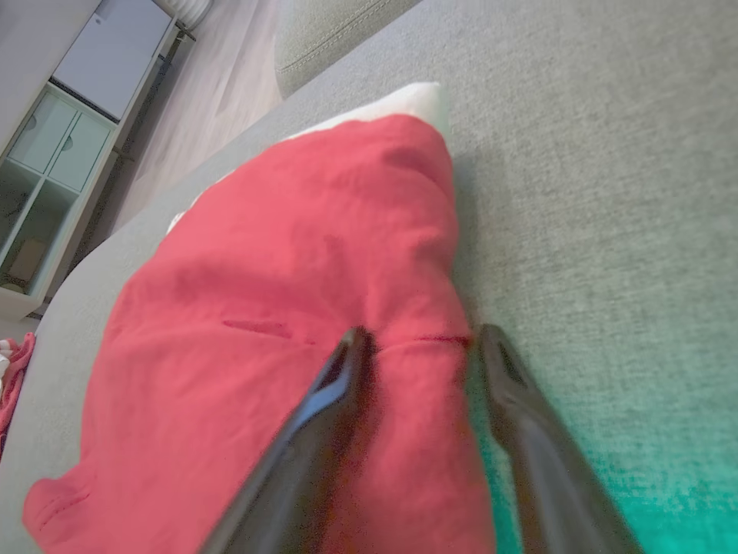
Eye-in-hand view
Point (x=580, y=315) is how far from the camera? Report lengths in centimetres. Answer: 8.7 centimetres
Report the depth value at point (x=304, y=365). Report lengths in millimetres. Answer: 100 millimetres
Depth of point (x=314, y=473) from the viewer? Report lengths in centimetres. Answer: 7.2 centimetres
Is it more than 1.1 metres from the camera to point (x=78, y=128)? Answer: yes
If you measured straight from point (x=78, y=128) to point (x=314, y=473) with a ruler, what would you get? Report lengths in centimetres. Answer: 251.2 centimetres
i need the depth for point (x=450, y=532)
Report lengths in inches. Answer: 2.7 inches
